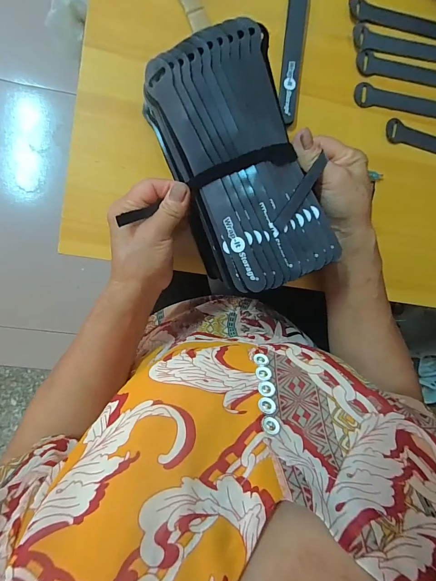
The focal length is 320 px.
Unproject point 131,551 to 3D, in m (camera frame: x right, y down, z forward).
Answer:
(-0.040, 0.122, 0.148)

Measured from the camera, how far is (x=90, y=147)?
1.114 ft

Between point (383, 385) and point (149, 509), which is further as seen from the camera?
point (383, 385)

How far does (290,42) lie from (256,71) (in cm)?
15.7

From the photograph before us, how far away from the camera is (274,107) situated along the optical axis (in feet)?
0.841

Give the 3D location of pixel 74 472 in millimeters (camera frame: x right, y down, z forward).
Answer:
(-85, 108, 189)

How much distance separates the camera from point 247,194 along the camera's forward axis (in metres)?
0.258

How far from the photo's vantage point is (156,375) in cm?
23.1

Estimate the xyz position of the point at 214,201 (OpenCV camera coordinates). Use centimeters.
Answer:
(-0.3, -7.5, 26.7)

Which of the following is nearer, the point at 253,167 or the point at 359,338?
the point at 253,167

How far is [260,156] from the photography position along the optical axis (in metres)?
0.256

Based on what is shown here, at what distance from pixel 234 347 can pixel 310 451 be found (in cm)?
9.3

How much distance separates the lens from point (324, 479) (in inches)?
6.93

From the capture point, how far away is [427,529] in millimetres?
166

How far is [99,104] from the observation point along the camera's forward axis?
0.332m

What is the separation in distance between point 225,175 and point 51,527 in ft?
0.838

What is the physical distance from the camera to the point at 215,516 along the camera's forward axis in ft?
0.533

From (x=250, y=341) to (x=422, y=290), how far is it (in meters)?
0.354

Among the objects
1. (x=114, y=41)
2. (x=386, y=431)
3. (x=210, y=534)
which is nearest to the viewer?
(x=210, y=534)

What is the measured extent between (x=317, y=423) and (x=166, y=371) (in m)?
0.109

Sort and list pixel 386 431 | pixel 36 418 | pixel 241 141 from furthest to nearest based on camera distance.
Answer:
pixel 36 418, pixel 241 141, pixel 386 431

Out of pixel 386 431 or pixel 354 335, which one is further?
pixel 354 335

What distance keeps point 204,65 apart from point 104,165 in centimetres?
15.8
